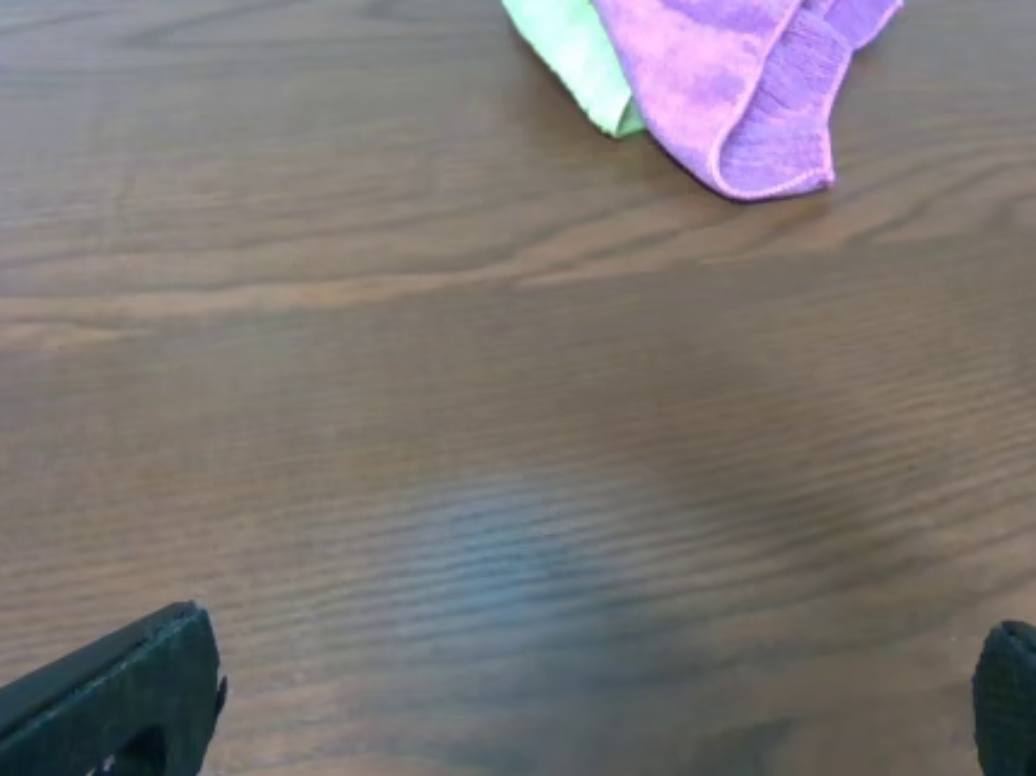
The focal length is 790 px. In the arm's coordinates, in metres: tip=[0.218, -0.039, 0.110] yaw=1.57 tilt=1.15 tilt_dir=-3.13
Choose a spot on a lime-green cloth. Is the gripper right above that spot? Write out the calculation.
Lime-green cloth: at (563, 8)
Spot straight below the gripper: below the picture
Error right in the picture ≈ -0.018 m
Error up in the picture ≈ 0.354 m
Picture right, in the arm's axes = (cos(yaw), sin(yaw)) = (cos(1.57), sin(1.57)) = (0.001, 1.000)
Picture up, in the arm's axes = (-sin(yaw), cos(yaw)) = (-1.000, 0.001)
Move = error right · picture right + error up · picture up = -0.018 · (0.001, 1.000) + 0.354 · (-1.000, 0.001) = (-0.354, -0.018) m
Goal = tip + move = (0.218, -0.039) + (-0.354, -0.018) = (-0.136, -0.057) m
Length of the move = √((-0.354)² + (-0.018)²) = 0.354 m
Lined up (within 0.02 m)? 0.354 ≥ 0.02, so no
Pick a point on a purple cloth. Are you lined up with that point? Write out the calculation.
Purple cloth: at (740, 32)
Spot straight below the gripper: below the picture
Error right in the picture ≈ 0.064 m
Error up in the picture ≈ 0.326 m
Picture right, in the arm's axes = (cos(yaw), sin(yaw)) = (cos(1.57), sin(1.57)) = (0.001, 1.000)
Picture up, in the arm's axes = (-sin(yaw), cos(yaw)) = (-1.000, 0.001)
Move = error right · picture right + error up · picture up = 0.064 · (0.001, 1.000) + 0.326 · (-1.000, 0.001) = (-0.326, 0.064) m
Goal = tip + move = (0.218, -0.039) + (-0.326, 0.064) = (-0.108, 0.025) m
Length of the move = √((-0.326)² + 0.064²) = 0.332 m
Lined up (within 0.02 m)? 0.332 ≥ 0.02, so no
